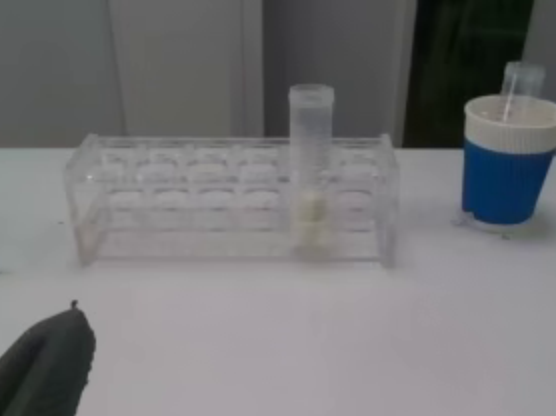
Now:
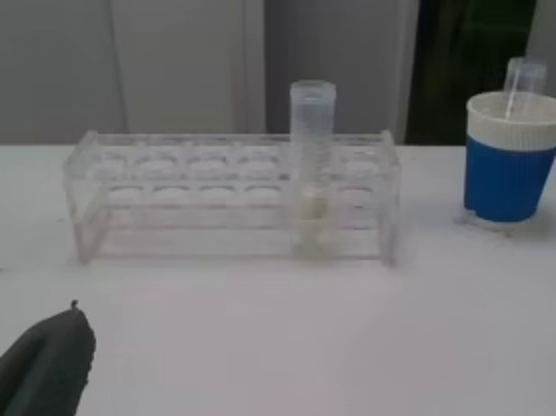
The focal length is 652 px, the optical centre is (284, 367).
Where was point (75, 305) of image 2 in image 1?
[74, 305]
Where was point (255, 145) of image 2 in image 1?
[254, 147]
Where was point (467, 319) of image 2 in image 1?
[465, 320]
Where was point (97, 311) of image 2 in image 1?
[97, 312]
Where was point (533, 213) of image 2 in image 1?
[530, 215]
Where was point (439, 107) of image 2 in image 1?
[436, 110]
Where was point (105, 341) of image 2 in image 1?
[104, 342]
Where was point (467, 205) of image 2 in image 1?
[464, 207]
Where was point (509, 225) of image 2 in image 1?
[506, 227]
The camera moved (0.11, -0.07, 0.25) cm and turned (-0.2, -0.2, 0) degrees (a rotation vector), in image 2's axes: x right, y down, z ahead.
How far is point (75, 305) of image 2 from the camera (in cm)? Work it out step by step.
Same point in image 1: (74, 305)
Lens distortion: small
Corrected for the turn = (74, 305) rotated by (0.2, 0.2, 0) degrees = (76, 303)
Disparity in y = 303 - 305 = -2 px, too small to triangulate
Depth by eye ≈ 44.3 cm
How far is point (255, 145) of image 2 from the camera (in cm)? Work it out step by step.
Same point in image 1: (254, 147)
Lens distortion: small
Corrected for the turn = (254, 147) rotated by (0.2, 0.2, 0) degrees = (256, 144)
Disparity in x = 256 - 255 = 1 px, too small to triangulate
Depth by eye ≈ 50.9 cm
